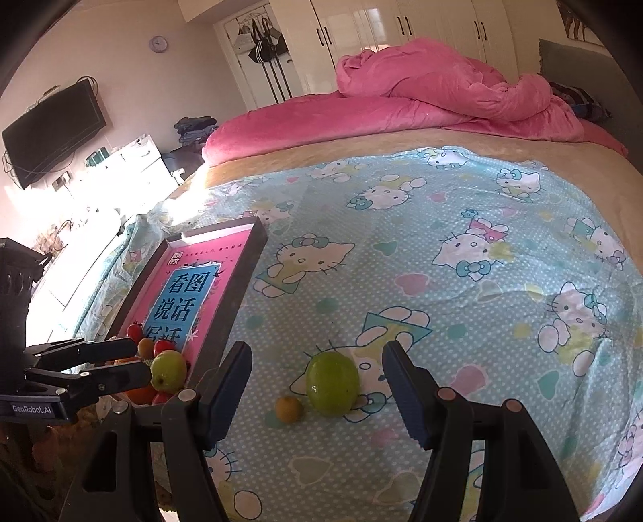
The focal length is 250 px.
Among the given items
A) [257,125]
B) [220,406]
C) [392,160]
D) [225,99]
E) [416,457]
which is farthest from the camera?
[225,99]

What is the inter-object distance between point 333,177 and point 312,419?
417mm

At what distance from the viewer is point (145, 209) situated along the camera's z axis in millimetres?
1209

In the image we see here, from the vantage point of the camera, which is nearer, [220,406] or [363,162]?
[220,406]

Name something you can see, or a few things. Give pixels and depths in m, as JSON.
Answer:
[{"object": "oranges", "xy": [140, 394], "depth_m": 0.192}, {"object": "green fruit", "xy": [333, 383], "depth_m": 0.175}]

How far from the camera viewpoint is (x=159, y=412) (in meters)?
0.065

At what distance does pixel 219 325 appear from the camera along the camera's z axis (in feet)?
0.807

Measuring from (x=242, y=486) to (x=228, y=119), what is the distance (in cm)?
328.2

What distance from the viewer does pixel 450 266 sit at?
9.51 inches

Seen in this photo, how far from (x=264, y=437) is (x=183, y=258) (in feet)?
1.097

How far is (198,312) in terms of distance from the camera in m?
0.290

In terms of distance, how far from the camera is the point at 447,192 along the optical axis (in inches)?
12.88

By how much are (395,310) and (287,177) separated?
40.1 cm

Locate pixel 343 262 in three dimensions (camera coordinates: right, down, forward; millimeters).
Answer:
(29, -23, 293)

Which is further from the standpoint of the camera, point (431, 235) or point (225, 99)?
point (225, 99)

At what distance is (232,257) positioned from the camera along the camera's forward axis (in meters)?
0.345

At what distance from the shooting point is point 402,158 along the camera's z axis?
0.435 meters

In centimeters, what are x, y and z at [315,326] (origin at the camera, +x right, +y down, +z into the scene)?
(-0.3, 4.5, 24.3)
